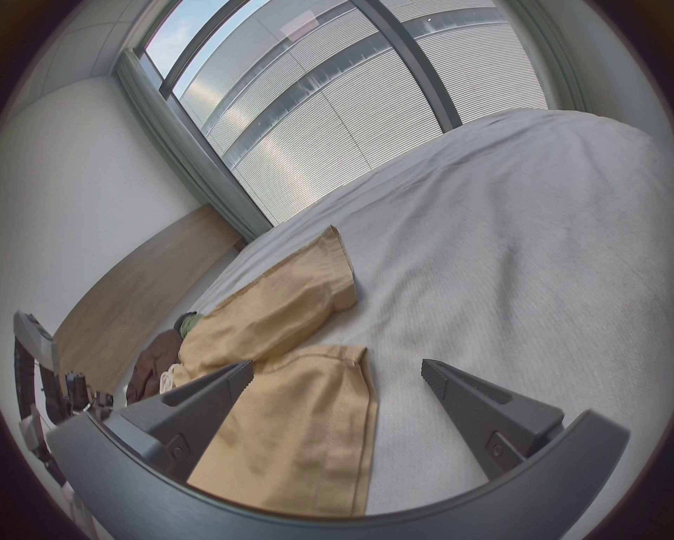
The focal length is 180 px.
Operator: So how far away from us is the spot at (187, 185) in this picture? Measure in millimetres. Number only.
Robot: 1084
Operator: Is the spot at (297, 139) located more distant from the camera compared to the spot at (459, 178)?
Robot: Yes.
Operator: How far away from the viewer does the spot at (427, 385) sit? Measure in millimetres. Number only.
Robot: 84
Operator: Next: the spot at (201, 247) or the spot at (491, 278), which is closer to the camera?
Robot: spot at (491, 278)
